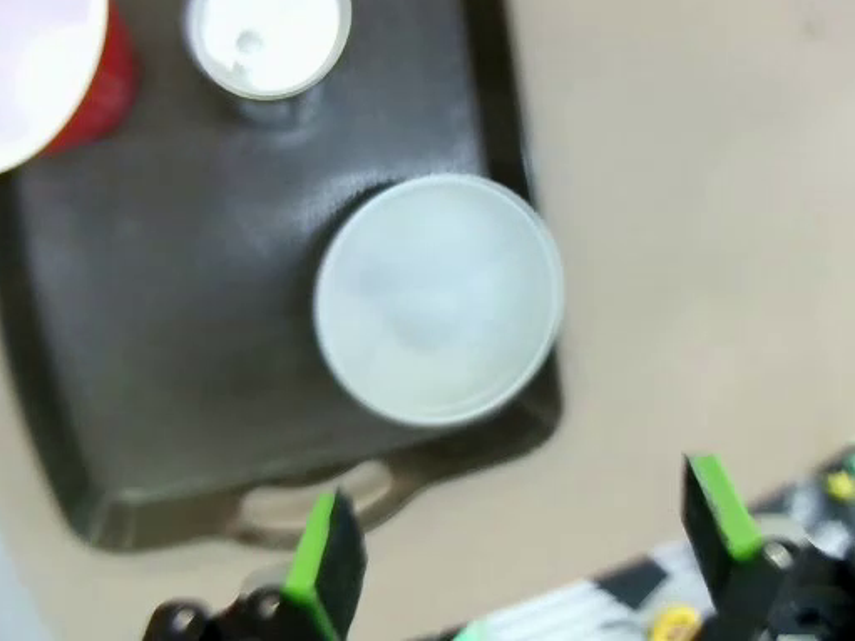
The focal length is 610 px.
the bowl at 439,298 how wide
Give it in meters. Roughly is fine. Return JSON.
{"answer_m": 0.12}
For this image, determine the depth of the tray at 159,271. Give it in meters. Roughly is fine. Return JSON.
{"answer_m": 0.27}
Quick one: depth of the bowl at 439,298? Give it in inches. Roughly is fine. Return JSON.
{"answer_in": 12}
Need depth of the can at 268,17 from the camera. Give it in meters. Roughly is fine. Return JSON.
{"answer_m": 0.17}
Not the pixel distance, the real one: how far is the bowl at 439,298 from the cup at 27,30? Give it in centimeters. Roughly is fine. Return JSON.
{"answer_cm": 23}
